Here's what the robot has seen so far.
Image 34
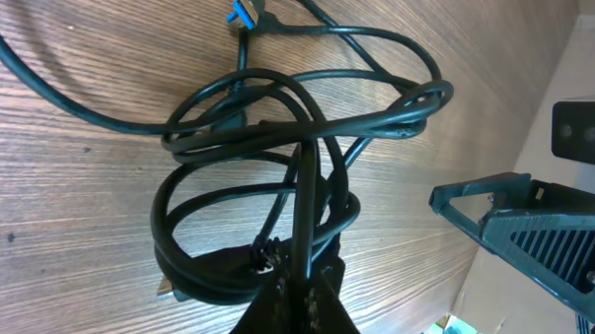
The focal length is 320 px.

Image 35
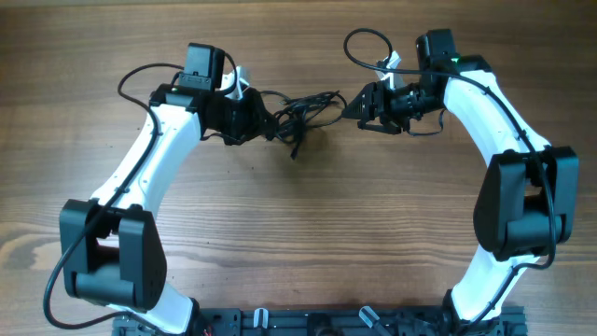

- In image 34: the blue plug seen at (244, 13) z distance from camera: 18.5 cm
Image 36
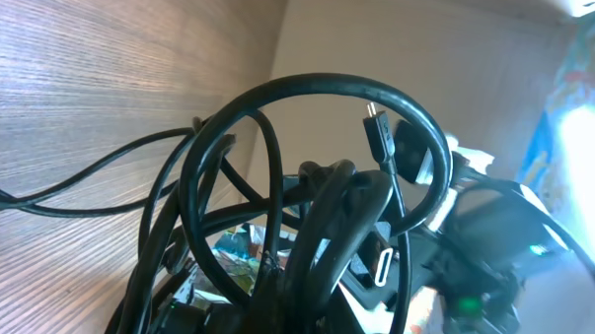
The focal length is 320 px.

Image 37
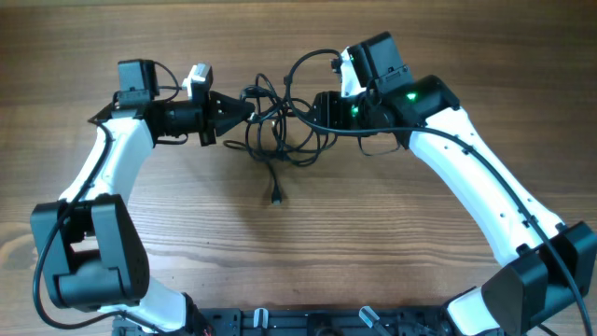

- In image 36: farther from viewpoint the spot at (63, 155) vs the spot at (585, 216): The spot at (585, 216)
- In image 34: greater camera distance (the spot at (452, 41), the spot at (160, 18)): The spot at (452, 41)
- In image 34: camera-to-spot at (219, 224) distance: 23.8 cm
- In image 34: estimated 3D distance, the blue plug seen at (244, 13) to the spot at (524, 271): 21.5 cm
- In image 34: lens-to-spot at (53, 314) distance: 18.1 cm
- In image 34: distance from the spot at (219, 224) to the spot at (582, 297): 22.5 cm
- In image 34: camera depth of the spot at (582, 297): 16.9 cm
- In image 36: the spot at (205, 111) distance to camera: 54.0 cm
